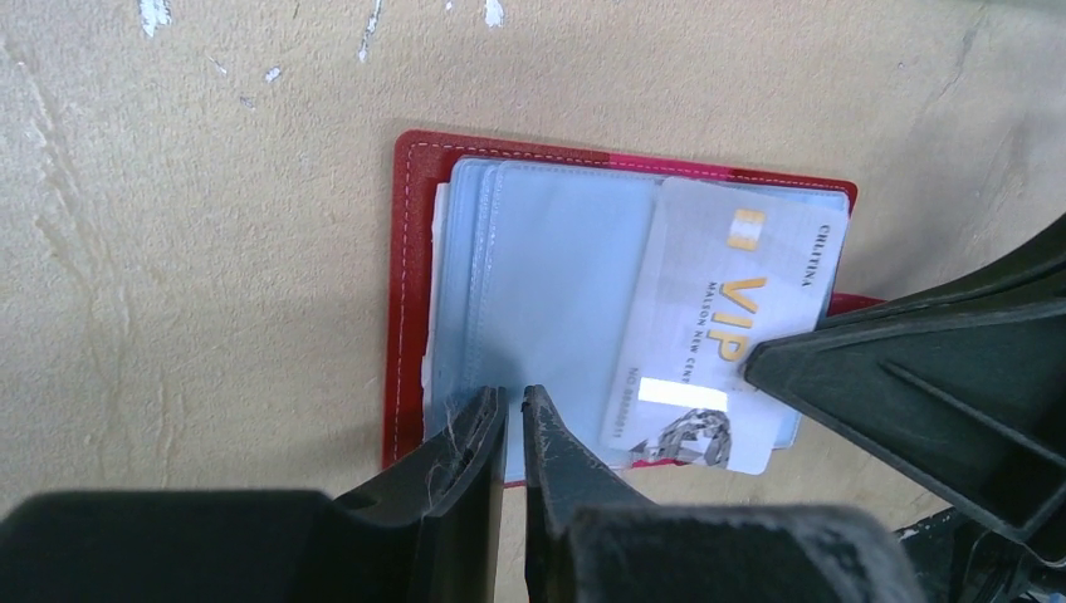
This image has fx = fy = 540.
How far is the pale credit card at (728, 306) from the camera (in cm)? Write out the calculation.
Real size: about 8.6 cm
Opposite edges: (692, 461), (756, 193)
Size in pixels = sqrt((756 - 692)^2 + (461 - 193)^2) = 276 px
Depth = focal length * real size / size in pixels = 540 * 8.6 / 276 = 16.8 cm
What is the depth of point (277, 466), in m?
0.141
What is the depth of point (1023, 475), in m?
0.146
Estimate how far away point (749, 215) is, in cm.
15.1
